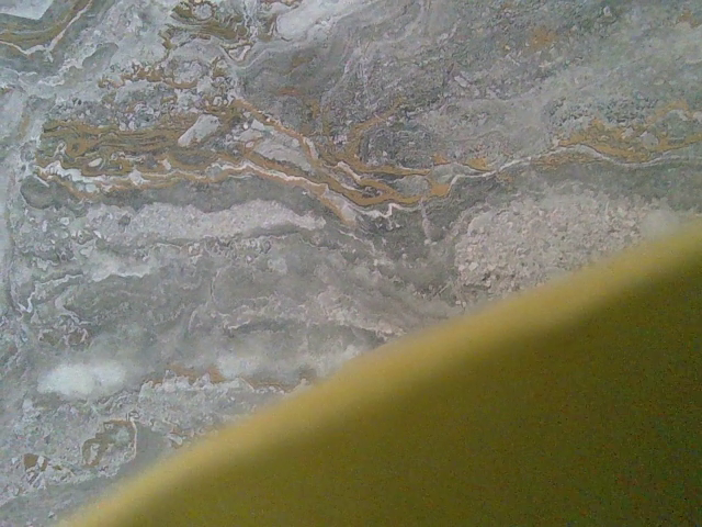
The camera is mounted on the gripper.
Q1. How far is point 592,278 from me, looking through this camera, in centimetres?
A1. 13.5 centimetres

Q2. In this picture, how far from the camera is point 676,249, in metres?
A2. 0.134 metres

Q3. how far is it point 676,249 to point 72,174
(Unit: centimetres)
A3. 21.0 centimetres

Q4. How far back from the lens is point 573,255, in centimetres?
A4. 13.8 centimetres

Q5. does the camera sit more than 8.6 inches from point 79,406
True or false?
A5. False

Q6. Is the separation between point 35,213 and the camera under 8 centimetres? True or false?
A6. False

